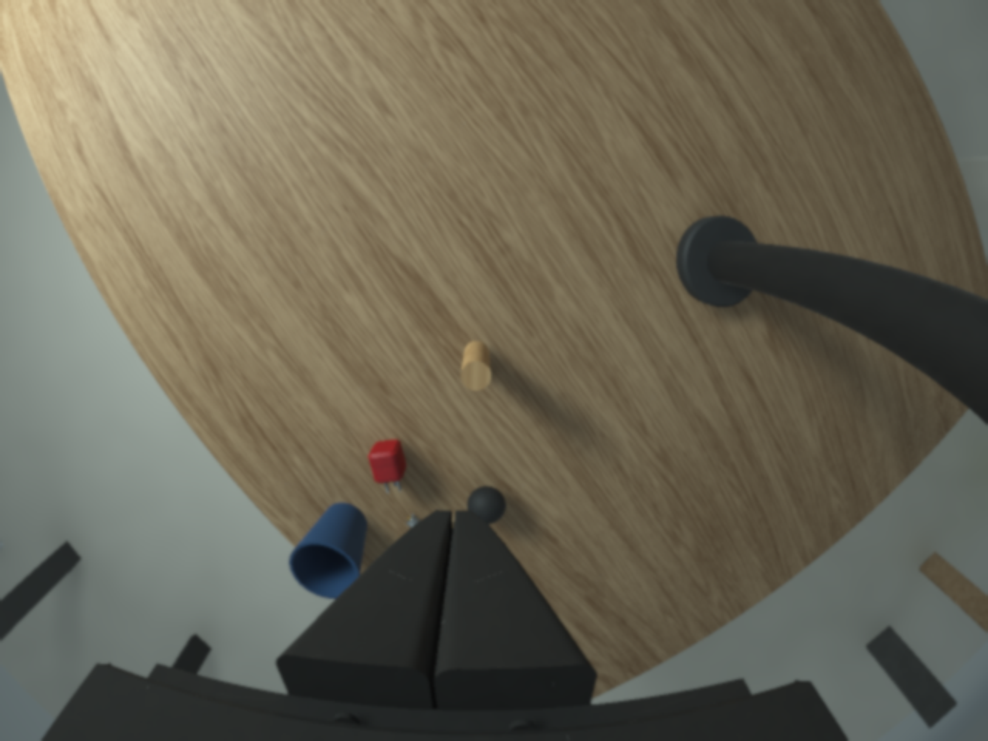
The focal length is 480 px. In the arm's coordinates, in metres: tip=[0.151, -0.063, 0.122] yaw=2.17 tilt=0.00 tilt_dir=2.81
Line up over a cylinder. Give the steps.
Cylinder: at (476, 366)
Spot straight below the gripper: (469, 370)
Error right in the image ≈ 0.005 m
Error up in the image ≈ 0.002 m
Image right, in the arm's axes = (cos(yaw), sin(yaw)) = (cos(2.17), sin(2.17)) = (-0.564, 0.826)
Image up, in the arm's axes = (-sin(yaw), cos(yaw)) = (-0.826, -0.564)
Move = error right × image right + error up × image up = 0.005 × (-0.564, 0.826) + 0.002 × (-0.826, -0.564) = (-0.004, 0.003) m
Target = tip + move = (0.151, -0.063) + (-0.004, 0.003) = (0.147, -0.060) m
Length of the move = √((-0.004)² + 0.003²) = 0.005 m
Lined up already (within 0.02 m)? 0.005 < 0.02, so yes
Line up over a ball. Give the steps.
Ball: at (487, 504)
Spot straight below the gripper: (469, 370)
Error right in the image ≈ 0.014 m
Error up in the image ≈ -0.146 m
Image right, in the arm's axes = (cos(yaw), sin(yaw)) = (cos(2.17), sin(2.17)) = (-0.564, 0.826)
Image up, in the arm's axes = (-sin(yaw), cos(yaw)) = (-0.826, -0.564)
Move = error right × image right + error up × image up = 0.014 × (-0.564, 0.826) + (-0.146) × (-0.826, -0.564) = (0.113, 0.094) m
Target = tip + move = (0.151, -0.063) + (0.113, 0.094) = (0.264, 0.031) m
Length of the move = √(0.113² + 0.094²) = 0.147 m
Lined up already (within 0.02 m)? 0.147 ≥ 0.02, so no
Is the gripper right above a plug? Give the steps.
Plug: at (388, 462)
Spot straight below the gripper: (469, 370)
Error right in the image ≈ -0.079 m
Error up in the image ≈ -0.101 m
Image right, in the arm's axes = (cos(yaw), sin(yaw)) = (cos(2.17), sin(2.17)) = (-0.564, 0.826)
Image up, in the arm's axes = (-sin(yaw), cos(yaw)) = (-0.826, -0.564)
Move = error right × image right + error up × image up = -0.079 × (-0.564, 0.826) + (-0.101) × (-0.826, -0.564) = (0.128, -0.008) m
Target = tip + move = (0.151, -0.063) + (0.128, -0.008) = (0.279, -0.071) m
Length of the move = √(0.128² + (-0.008)²) = 0.128 m
Lined up (within 0.02 m)? 0.128 ≥ 0.02, so no
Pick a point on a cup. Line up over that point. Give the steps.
Cup: at (326, 562)
Spot straight below the gripper: (469, 370)
Error right in the image ≈ -0.156 m
Error up in the image ≈ -0.218 m
Image right, in the arm's axes = (cos(yaw), sin(yaw)) = (cos(2.17), sin(2.17)) = (-0.564, 0.826)
Image up, in the arm's axes = (-sin(yaw), cos(yaw)) = (-0.826, -0.564)
Move = error right × image right + error up × image up = -0.156 × (-0.564, 0.826) + (-0.218) × (-0.826, -0.564) = (0.268, -0.006) m
Target = tip + move = (0.151, -0.063) + (0.268, -0.006) = (0.419, -0.069) m
Length of the move = √(0.268² + (-0.006)²) = 0.268 m
Lined up already (within 0.02 m)? 0.268 ≥ 0.02, so no
